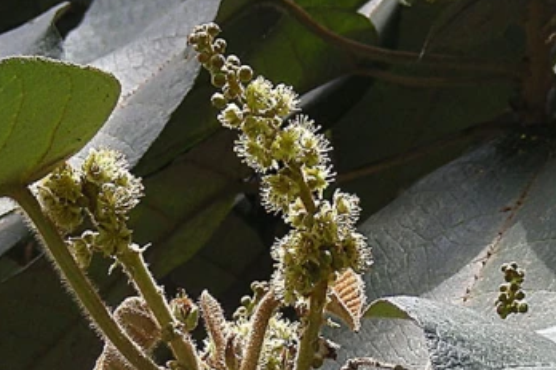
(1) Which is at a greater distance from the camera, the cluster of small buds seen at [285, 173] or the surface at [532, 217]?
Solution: surface at [532, 217]
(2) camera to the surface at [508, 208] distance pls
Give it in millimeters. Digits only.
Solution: 377
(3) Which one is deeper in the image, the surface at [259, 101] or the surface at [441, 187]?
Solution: surface at [441, 187]
